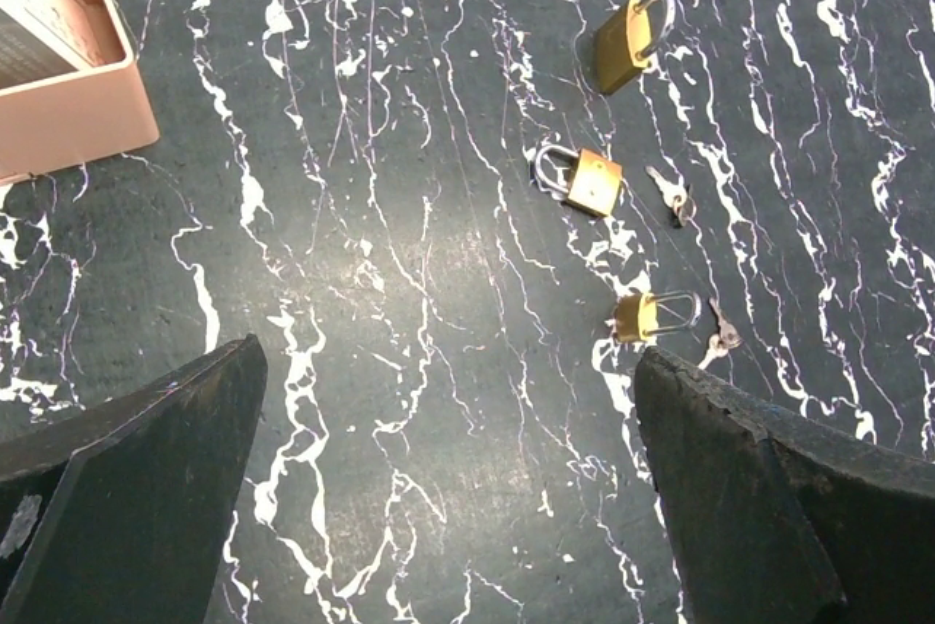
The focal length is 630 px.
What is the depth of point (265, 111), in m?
0.356
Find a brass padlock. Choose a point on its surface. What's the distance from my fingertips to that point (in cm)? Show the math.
Where the fingertips would meet: at (444, 358), depth ≈ 14.9 cm
Brass padlock: at (626, 44), depth ≈ 39.7 cm
Forward = object depth - fingertip depth = 39.7 - 14.9 = 24.8 cm
Right of the fingertips ≈ 11.1 cm
Down from the fingertips ≈ -16.9 cm
Total distance = √(forward² + right² + down²) = √(24.8² + 11.1² + (-16.9)²) = 32.0 cm
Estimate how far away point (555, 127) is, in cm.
41.4
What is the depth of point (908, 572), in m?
0.060
